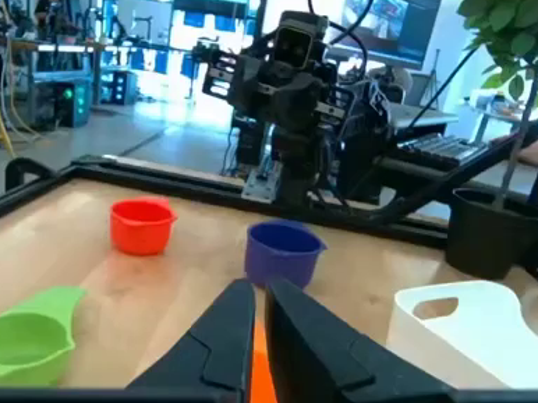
- Moving straight at a fixed speed, which of the red cup at (134, 226) or the green plastic measuring cup at (22, 346) would take the camera more seconds to touch?
- the red cup
- After turning this image 90 degrees to the left, is the green plastic measuring cup at (22, 346) in the top or bottom half?
- bottom
- If this photo were rotated 90 degrees clockwise, would the green plastic measuring cup at (22, 346) be above or below the red cup at (134, 226)?
- above
- Would an on-camera flash light the red cup at (134, 226) less strongly than the green plastic measuring cup at (22, 346)?
- yes
